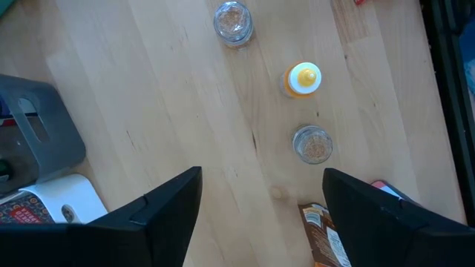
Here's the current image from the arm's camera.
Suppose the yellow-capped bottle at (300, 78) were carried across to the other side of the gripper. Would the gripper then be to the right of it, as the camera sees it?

Yes.

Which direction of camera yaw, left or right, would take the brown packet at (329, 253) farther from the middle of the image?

Left.

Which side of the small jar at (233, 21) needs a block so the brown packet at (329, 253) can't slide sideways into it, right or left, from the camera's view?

Right.

